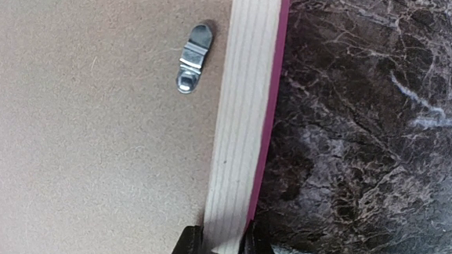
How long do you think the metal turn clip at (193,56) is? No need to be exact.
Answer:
3 cm
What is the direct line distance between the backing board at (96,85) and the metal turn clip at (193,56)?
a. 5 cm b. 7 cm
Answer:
a
